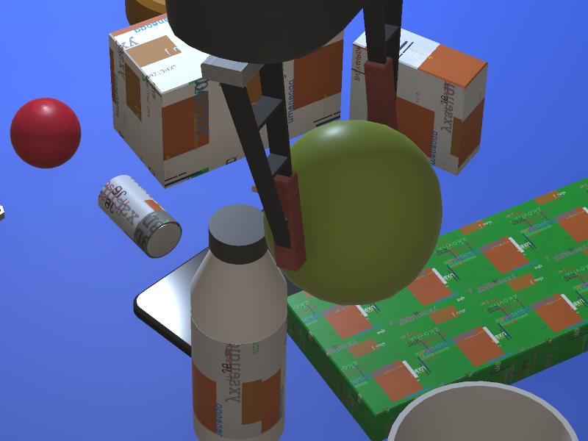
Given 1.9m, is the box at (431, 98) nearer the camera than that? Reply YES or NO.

YES

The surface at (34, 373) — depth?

1.20m

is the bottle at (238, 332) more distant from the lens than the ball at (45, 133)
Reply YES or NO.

NO

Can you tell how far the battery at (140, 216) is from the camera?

1.26m

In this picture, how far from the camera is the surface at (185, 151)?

1.30m

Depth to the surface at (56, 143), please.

1.29m

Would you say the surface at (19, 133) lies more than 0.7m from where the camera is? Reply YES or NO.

YES

